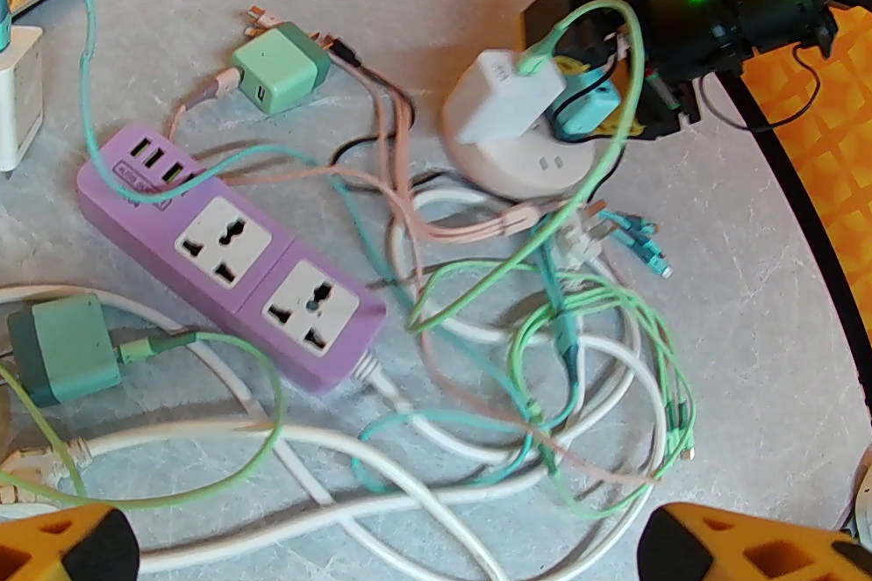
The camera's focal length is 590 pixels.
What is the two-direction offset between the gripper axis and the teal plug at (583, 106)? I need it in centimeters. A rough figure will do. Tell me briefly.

15cm to the right and 1cm up, roughly.

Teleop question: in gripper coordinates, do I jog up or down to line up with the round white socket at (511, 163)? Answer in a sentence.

For pointing at the round white socket at (511, 163), the required vertical shift in the gripper's frame is down.

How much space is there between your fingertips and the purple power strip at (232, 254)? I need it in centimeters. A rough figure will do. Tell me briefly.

19cm away.

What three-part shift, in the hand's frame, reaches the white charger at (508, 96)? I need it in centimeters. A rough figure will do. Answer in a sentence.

I'd say 9cm to the right, 1cm up and 26cm forward.

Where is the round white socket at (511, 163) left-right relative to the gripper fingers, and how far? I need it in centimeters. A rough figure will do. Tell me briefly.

Approximately 10cm to the right.

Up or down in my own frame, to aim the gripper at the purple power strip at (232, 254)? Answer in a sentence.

In the gripper's own frame, pointing straight at the purple power strip at (232, 254) requires the gripper to move down.

